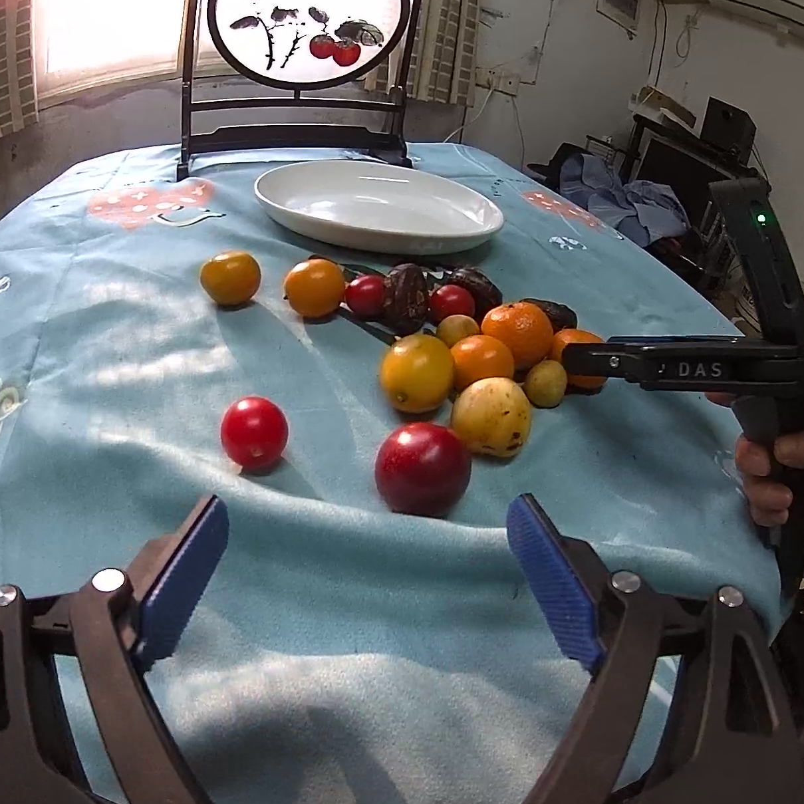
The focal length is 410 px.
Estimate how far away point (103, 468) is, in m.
0.151
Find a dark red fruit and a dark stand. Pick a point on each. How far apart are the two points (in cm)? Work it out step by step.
Dark red fruit: pixel (423, 469), depth ≈ 15.0 cm
Dark stand: pixel (294, 137), depth ≈ 55.1 cm
Difference across the image ≈ 44.4 cm
Depth difference = 55.1 - 15.0 = 40.1 cm
Distance = √(difference across the image² + depth difference²) = √(44.4² + 40.1²) = 59.8 cm
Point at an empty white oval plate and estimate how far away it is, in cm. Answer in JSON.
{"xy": [377, 212], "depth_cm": 41.4}
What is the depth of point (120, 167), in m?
0.521
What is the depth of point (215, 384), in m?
0.207
